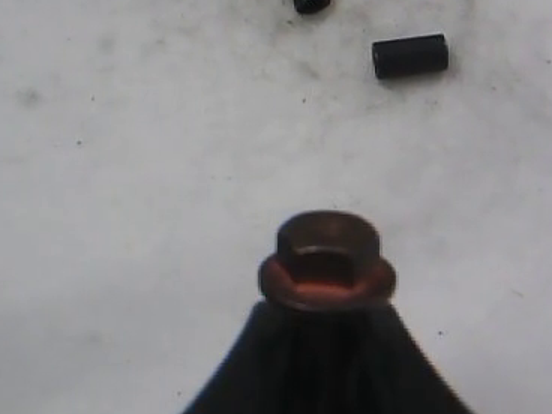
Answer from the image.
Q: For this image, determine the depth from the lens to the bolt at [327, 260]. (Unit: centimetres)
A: Approx. 10.9 cm
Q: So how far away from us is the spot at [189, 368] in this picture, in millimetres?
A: Approx. 343 mm
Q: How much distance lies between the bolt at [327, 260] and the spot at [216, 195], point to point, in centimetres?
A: Approx. 24.7 cm
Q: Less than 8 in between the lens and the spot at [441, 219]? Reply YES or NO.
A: NO
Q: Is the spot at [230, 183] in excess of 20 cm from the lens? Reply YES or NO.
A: YES
